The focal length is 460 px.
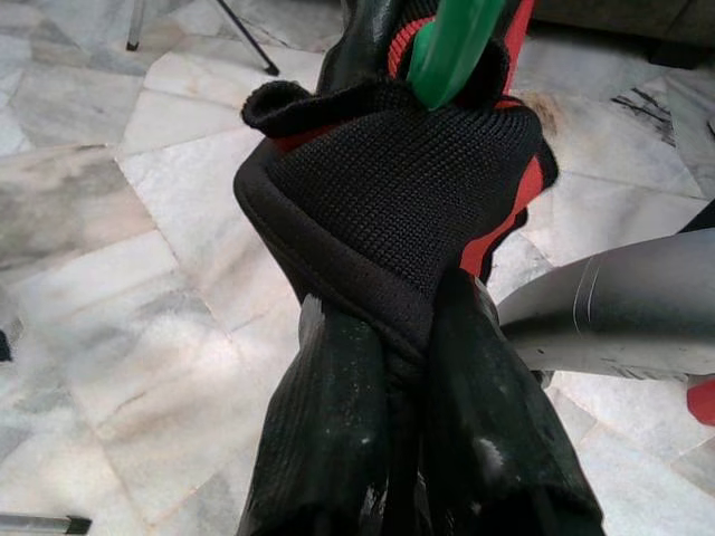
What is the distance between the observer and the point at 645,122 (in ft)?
3.90

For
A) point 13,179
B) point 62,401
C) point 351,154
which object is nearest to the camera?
point 351,154

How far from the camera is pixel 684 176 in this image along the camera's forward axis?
1111 millimetres

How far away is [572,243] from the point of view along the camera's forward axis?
997 mm

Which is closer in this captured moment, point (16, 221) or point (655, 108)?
point (16, 221)

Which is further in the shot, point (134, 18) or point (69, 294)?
point (134, 18)

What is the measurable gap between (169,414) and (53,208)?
552 millimetres

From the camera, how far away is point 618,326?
1.019 ft

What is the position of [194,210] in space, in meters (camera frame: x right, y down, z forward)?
(-0.369, -0.126, 0.998)

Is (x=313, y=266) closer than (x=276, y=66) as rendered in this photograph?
Yes

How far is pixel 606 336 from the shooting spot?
1.055ft

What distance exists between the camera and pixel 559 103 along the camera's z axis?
119.9cm

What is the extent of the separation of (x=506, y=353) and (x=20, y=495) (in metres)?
0.96

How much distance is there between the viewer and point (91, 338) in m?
0.86

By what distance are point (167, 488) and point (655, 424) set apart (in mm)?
881

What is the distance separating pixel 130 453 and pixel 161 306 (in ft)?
0.89

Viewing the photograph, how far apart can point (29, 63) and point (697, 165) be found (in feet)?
5.74

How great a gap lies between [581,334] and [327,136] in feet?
1.06

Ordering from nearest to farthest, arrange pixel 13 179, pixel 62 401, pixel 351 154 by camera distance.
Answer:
pixel 351 154 < pixel 62 401 < pixel 13 179

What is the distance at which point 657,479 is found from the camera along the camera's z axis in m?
0.79

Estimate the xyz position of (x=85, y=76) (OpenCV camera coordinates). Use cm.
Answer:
(-72.3, -50.1, 117.4)

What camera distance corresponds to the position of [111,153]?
106.1cm

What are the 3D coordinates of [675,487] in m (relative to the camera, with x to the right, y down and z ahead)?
(0.552, 0.387, 0.790)
